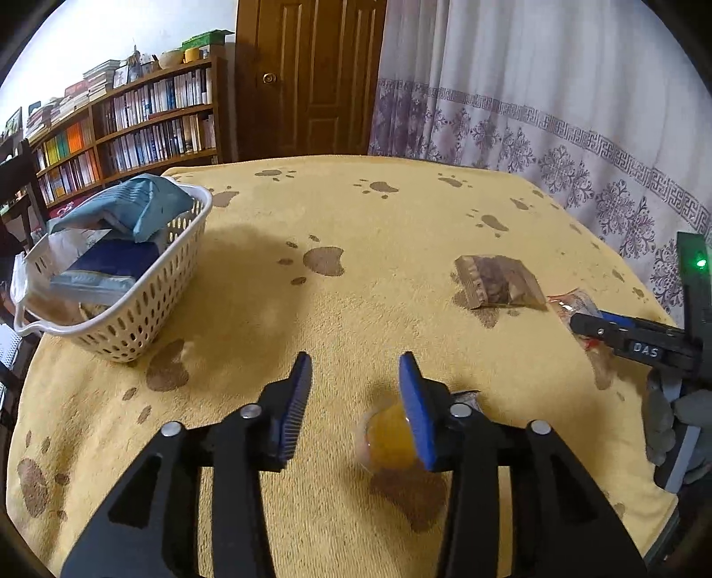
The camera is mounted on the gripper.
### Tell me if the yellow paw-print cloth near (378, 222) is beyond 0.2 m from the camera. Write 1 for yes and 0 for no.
1

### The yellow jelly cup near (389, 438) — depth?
0.135 m.

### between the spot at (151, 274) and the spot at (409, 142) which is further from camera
The spot at (409, 142) is the farther one.

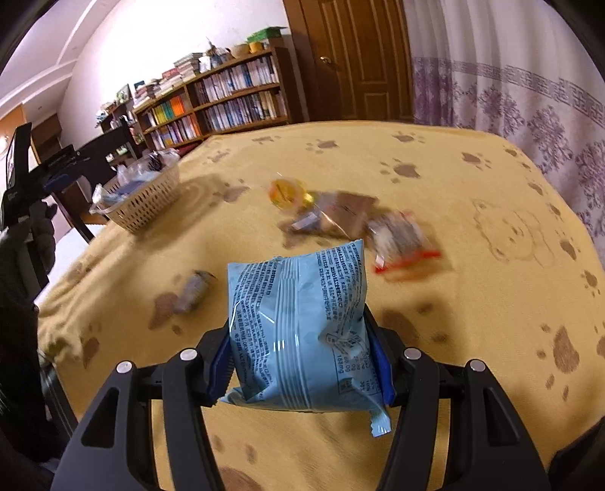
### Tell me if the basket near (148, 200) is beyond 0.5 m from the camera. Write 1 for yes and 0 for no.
0

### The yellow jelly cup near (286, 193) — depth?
0.248 m.

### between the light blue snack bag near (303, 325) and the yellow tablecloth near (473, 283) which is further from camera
The yellow tablecloth is the farther one.

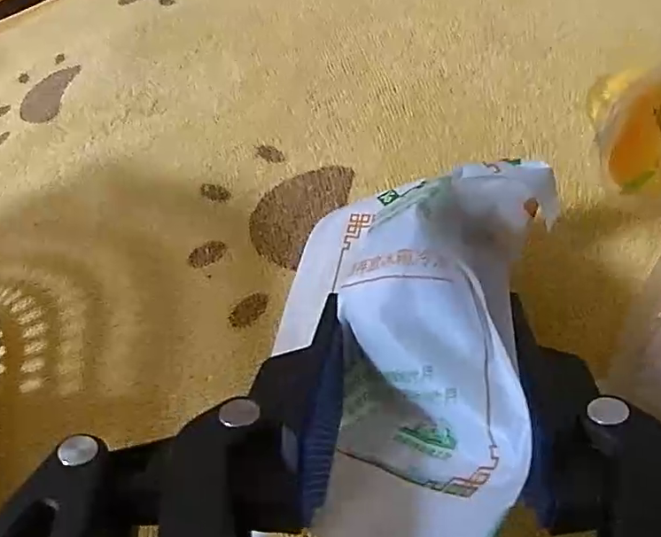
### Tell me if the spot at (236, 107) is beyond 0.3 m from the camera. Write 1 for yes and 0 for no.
0

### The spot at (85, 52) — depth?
0.266 m.

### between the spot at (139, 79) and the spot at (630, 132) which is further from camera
The spot at (139, 79) is the farther one.

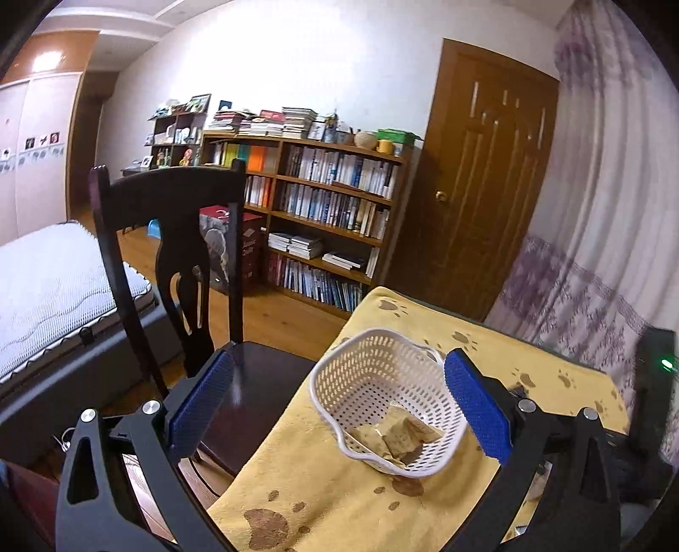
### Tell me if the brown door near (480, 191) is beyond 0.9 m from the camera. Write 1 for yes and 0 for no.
1

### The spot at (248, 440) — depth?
0.473 m.

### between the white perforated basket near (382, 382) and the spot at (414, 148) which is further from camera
The spot at (414, 148) is the farther one.

